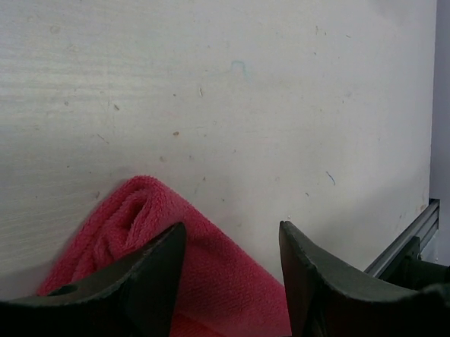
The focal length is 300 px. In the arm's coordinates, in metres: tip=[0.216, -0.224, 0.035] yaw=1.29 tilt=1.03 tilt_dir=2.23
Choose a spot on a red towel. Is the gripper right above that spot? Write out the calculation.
Red towel: pixel (230, 313)
Spot straight below the gripper: (219, 222)
Gap right in the picture ~ 0.001 m
Gap up in the picture ~ -0.047 m
Picture right, in the arm's axes = (cos(yaw), sin(yaw)) = (cos(1.29), sin(1.29)) = (0.277, 0.961)
Picture up, in the arm's axes = (-sin(yaw), cos(yaw)) = (-0.961, 0.277)
Move = gap right * picture right + gap up * picture up = 0.001 * (0.277, 0.961) + (-0.047) * (-0.961, 0.277) = (0.045, -0.012) m
Goal = tip + move = (0.216, -0.224) + (0.045, -0.012) = (0.261, -0.236) m
Distance to move = sqrt(0.045**2 + (-0.012)**2) = 0.047 m
Lined up (within 0.02 m)? 0.047 >= 0.02, so no
